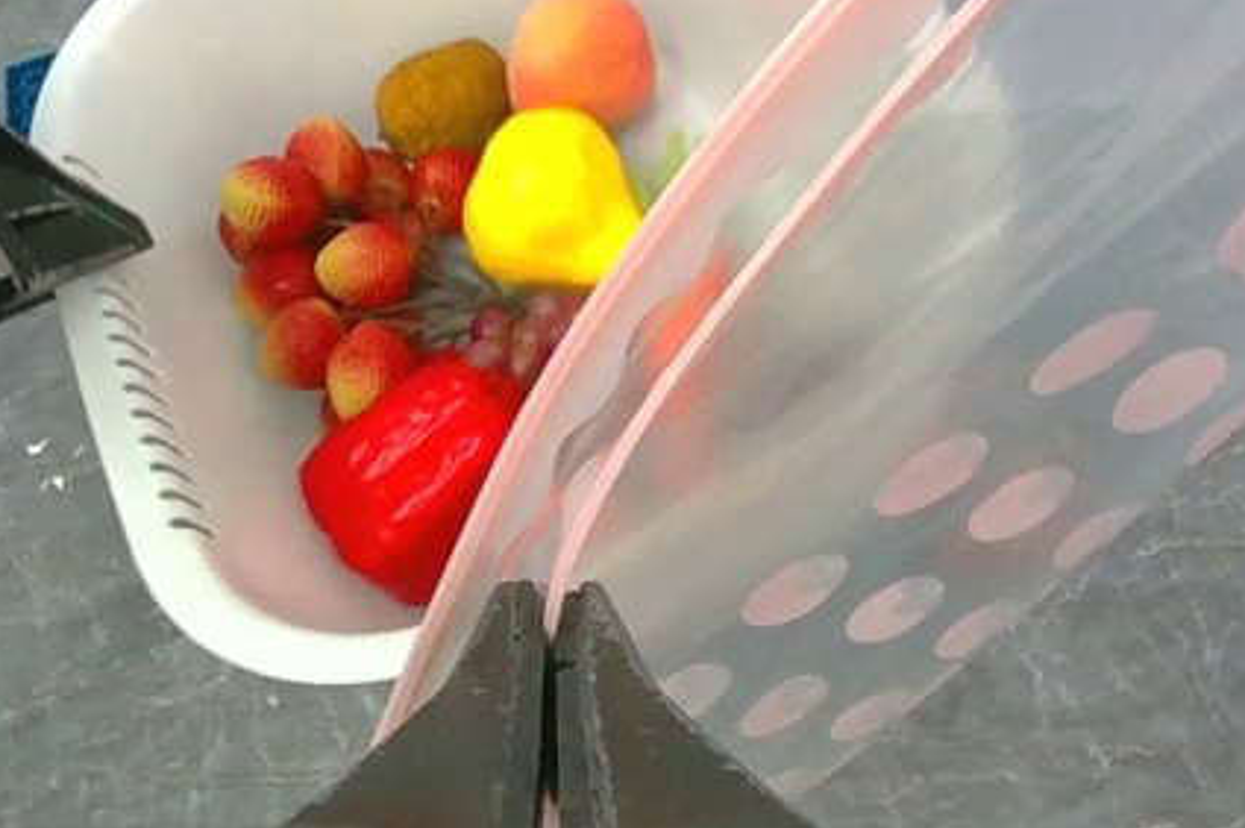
Prompt: If I add a logo on one half, which half keeps it off the red pepper at column 403, row 459, right or left?
Response: right

Prompt: If the picture were flipped upside down, would the food at column 438, row 95 be above the red pepper at column 403, row 459?
Response: no

